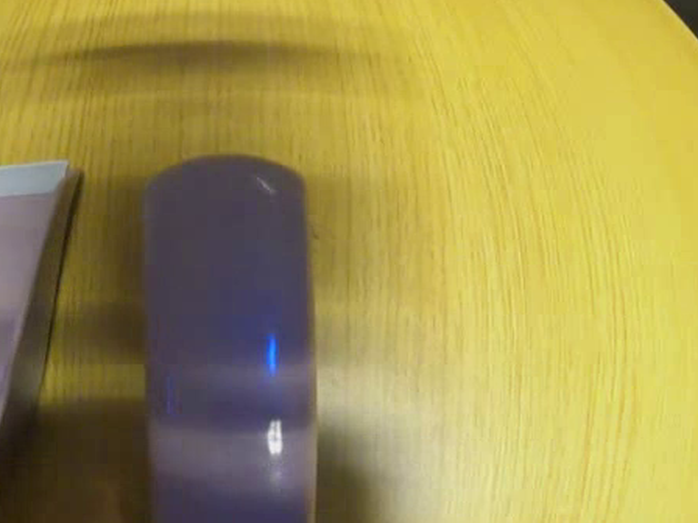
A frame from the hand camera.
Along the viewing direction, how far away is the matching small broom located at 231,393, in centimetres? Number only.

9.8

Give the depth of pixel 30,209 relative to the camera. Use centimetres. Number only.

13.4

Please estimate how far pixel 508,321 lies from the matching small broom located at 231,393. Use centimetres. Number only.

10.1

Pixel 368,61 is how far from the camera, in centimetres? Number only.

17.6

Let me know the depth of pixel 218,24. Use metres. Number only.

0.169

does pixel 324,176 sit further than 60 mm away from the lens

Yes.

